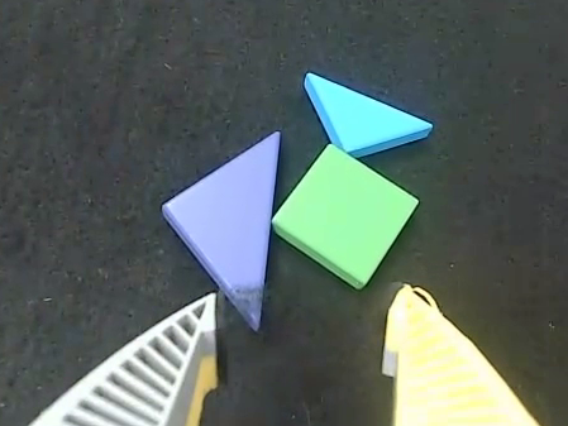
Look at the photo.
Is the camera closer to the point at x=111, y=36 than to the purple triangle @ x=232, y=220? no
